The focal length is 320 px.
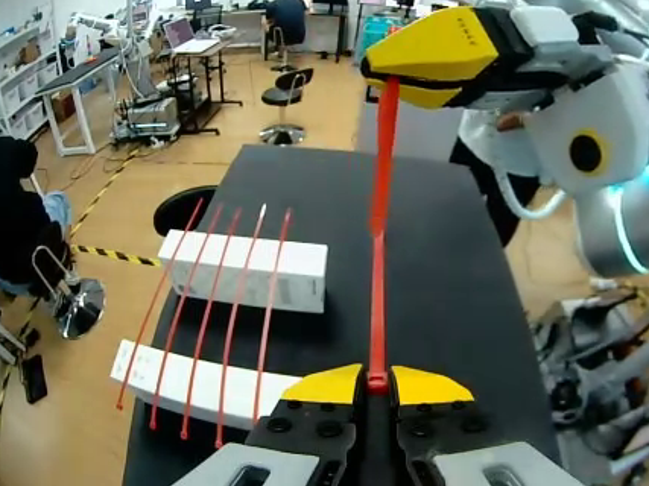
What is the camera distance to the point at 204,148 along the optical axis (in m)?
2.389

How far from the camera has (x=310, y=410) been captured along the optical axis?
0.251ft

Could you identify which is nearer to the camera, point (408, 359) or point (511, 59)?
point (511, 59)

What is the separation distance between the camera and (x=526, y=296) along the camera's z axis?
1.493m

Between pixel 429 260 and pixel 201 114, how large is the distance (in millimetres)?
2821

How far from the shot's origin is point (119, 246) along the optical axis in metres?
1.665

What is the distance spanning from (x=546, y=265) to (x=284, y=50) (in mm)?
3627

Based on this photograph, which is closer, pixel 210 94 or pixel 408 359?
pixel 408 359

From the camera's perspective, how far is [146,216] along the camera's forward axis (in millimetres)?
1854

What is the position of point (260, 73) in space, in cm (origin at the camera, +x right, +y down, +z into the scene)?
(-87.8, -208.7, 359.7)

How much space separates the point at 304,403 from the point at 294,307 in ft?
1.535

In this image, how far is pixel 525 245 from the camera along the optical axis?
176.3 cm

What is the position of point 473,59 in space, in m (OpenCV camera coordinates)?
(0.052, -0.068, 0.095)

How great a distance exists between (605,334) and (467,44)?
1.455m

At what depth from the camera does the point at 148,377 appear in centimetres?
34.6

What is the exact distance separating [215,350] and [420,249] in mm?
448

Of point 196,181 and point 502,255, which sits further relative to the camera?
point 196,181

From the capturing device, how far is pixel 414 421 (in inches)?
2.63

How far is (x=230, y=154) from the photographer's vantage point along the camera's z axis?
2.339 m

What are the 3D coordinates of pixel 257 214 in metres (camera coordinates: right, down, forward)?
(-0.151, -0.061, 0.711)

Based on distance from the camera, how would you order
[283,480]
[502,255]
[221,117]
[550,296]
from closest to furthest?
[283,480] → [502,255] → [550,296] → [221,117]

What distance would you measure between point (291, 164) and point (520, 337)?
27.32 inches

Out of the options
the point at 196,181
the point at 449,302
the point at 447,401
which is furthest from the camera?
the point at 196,181
